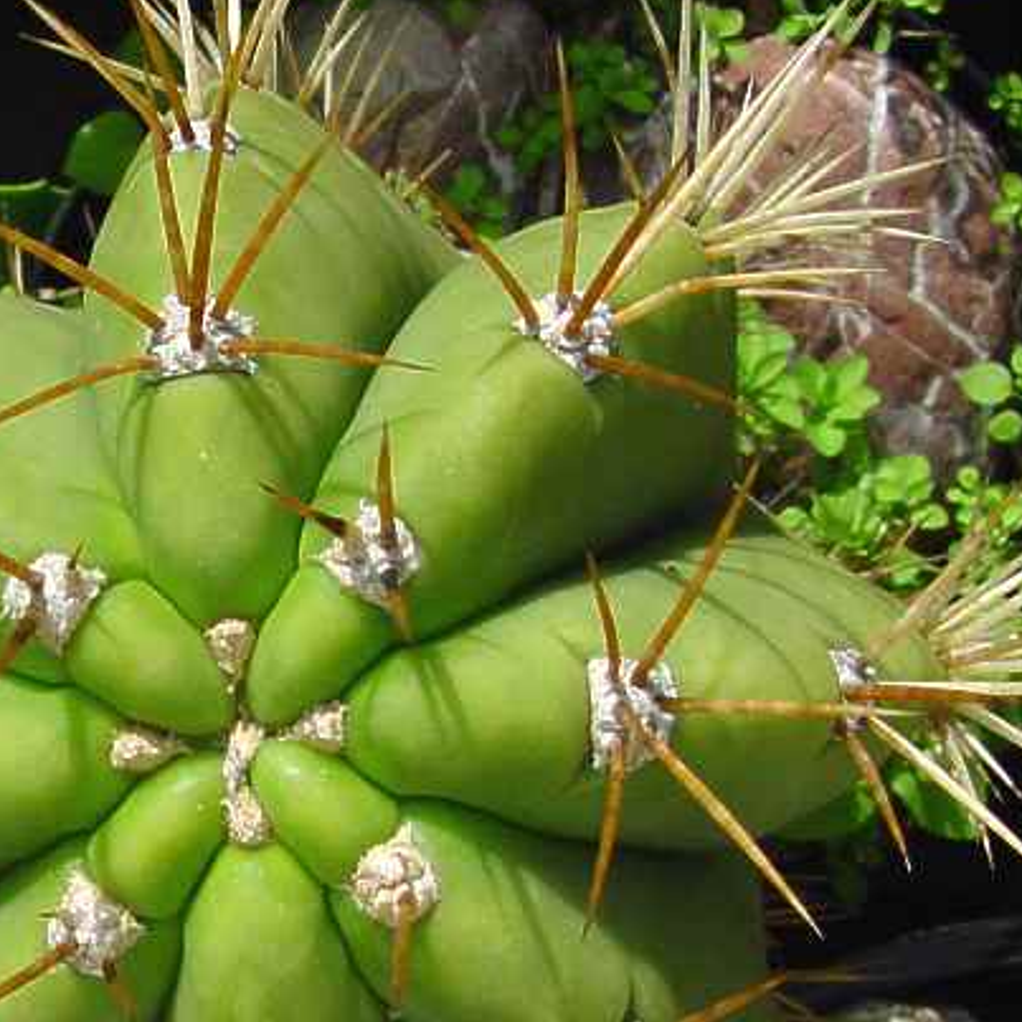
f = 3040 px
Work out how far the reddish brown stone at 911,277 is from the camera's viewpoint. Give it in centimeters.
42.5 cm
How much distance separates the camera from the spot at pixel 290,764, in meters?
0.312 m
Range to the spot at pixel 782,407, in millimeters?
407 mm
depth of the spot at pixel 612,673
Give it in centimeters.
30.0 cm
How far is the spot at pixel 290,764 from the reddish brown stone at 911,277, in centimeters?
16.0 cm
